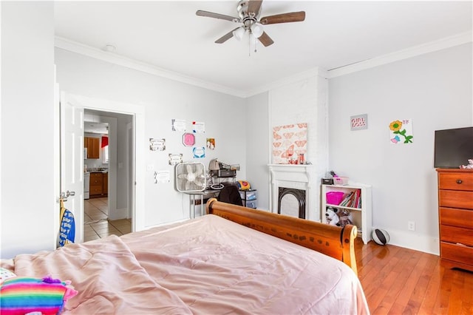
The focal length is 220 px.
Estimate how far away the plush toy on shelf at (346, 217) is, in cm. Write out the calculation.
Edges: (342, 209), (342, 226)
Actual span ≈ 27.2 cm
Span in the image = 226 - 209 = 17 px
Depth = focal length · actual span / span in the image = 220 · 27.2 / 17 = 352.0 cm
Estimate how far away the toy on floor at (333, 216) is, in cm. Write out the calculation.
Edges: (332, 207), (332, 225)
Actual span ≈ 26.6 cm
Span in the image = 225 - 207 = 18 px
Depth = focal length · actual span / span in the image = 220 · 26.6 / 18 = 325.1 cm
